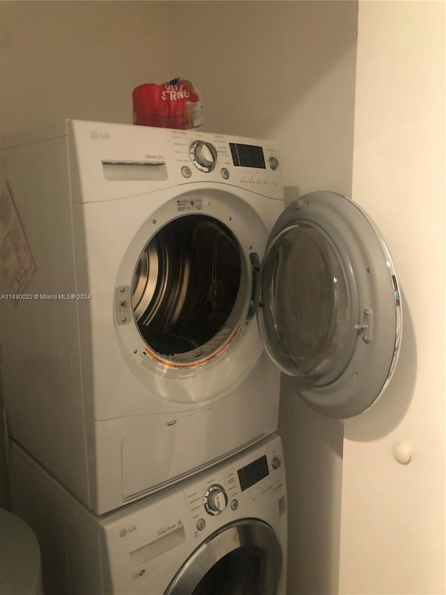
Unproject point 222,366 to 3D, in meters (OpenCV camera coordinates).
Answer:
(0.00, 0.16, 1.09)

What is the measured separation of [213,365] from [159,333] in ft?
0.62

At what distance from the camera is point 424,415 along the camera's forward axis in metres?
0.77

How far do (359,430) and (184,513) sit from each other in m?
0.42

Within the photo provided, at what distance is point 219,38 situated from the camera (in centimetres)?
146

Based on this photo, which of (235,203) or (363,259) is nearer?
(363,259)

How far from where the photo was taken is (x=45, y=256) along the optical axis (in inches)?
36.9

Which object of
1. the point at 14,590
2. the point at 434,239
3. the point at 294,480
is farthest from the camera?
the point at 294,480

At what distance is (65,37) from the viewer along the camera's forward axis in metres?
1.37

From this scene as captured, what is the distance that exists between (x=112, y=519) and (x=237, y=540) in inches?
13.0

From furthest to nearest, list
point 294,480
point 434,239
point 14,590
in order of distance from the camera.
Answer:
point 294,480 → point 14,590 → point 434,239

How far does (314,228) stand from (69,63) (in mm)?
973

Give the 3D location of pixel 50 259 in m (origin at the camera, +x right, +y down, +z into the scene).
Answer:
(-0.34, -0.07, 0.92)

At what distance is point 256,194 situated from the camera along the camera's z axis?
1.04 m

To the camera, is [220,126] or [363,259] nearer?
[363,259]

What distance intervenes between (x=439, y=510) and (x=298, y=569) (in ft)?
2.64

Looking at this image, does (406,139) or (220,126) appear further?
(220,126)

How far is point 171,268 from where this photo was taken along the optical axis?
1.22 m

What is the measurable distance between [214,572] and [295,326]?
0.69m

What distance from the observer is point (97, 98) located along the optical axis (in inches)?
57.9

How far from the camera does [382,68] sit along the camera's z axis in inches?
29.7

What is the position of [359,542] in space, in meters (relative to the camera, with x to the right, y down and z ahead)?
(0.26, 0.47, 0.90)

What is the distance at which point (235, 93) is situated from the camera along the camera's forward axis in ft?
4.65
